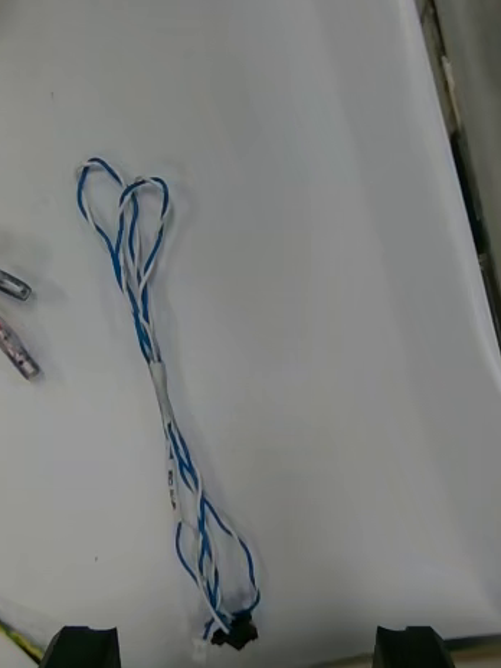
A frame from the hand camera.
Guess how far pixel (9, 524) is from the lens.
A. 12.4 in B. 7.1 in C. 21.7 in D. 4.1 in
B
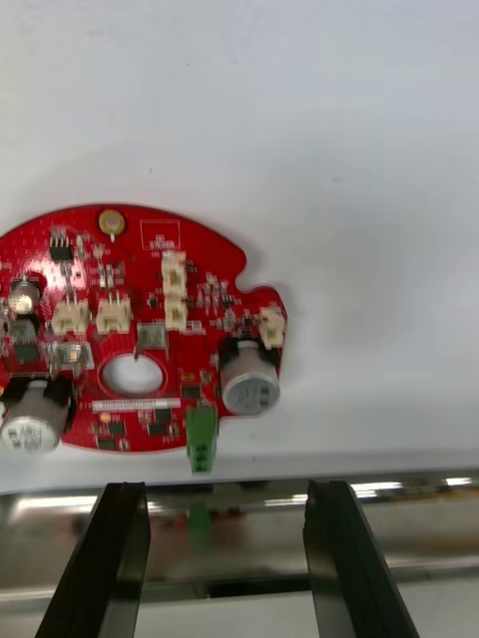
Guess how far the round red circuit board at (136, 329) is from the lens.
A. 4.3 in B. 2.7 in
A
